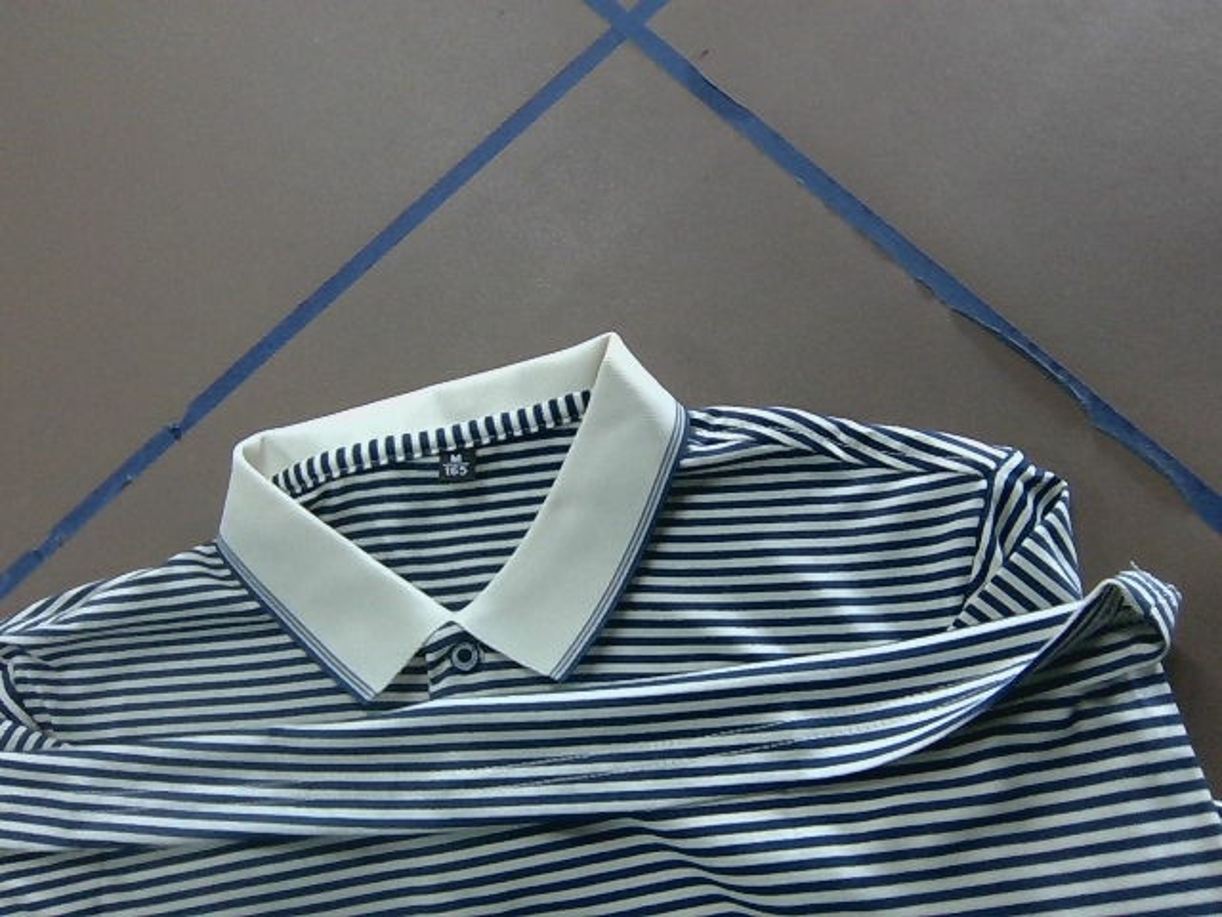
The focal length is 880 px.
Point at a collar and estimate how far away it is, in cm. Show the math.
Location: (358, 616)
Edge pixels: (261, 598), (667, 482)
Size in the image = √((667 − 261)² + (598 − 482)²) = 422 px
Actual size ≈ 16.1 cm
Depth = focal length × actual size ÷ size in the image = 880 × 16.1 ÷ 422 = 33.6 cm
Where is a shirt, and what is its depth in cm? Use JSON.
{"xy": [537, 635], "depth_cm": 31.2}
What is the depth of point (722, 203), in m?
0.359
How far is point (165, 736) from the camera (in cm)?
33.2
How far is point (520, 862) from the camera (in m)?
0.293
